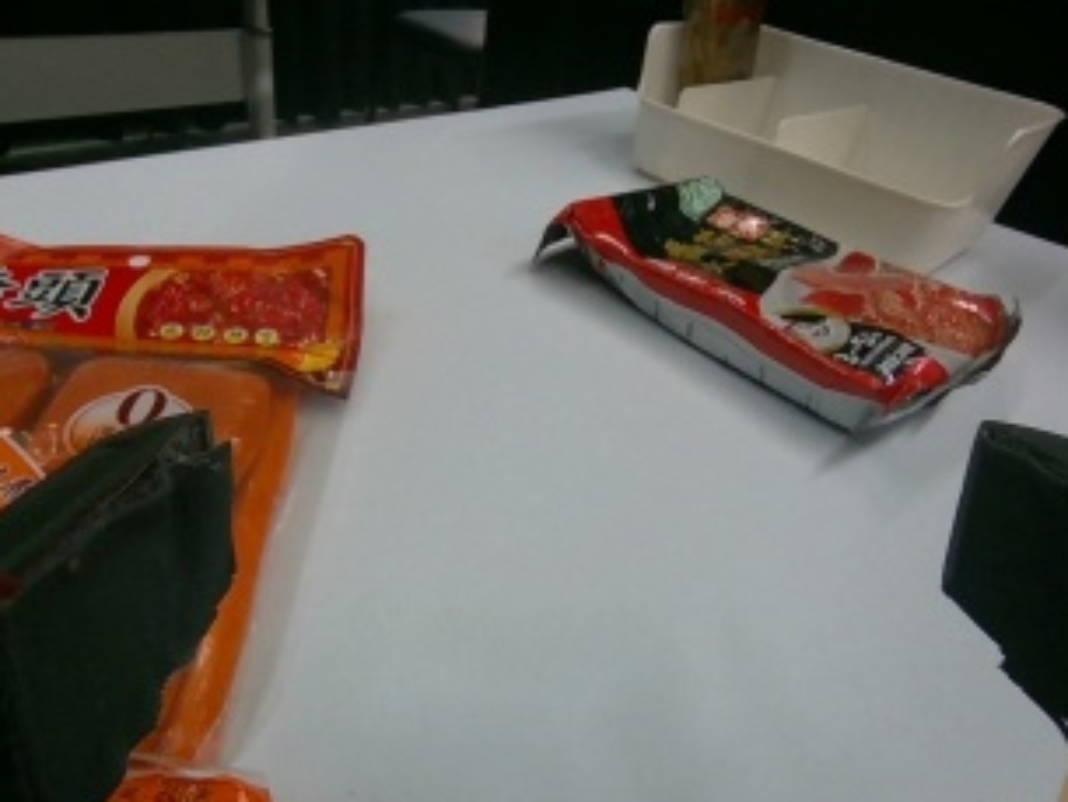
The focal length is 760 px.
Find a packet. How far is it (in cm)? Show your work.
Position in the image: (842, 327)
Opposite edges: (559, 214), (968, 380)
Size in the image = √((968 − 559)² + (380 − 214)²) = 441 px
Actual size ≈ 19.0 cm
Distance = focal length × actual size / size in the image = 760 × 19.0 / 441 = 32.7 cm
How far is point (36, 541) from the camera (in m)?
0.06
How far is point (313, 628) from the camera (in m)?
0.20
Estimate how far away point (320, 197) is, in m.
0.42
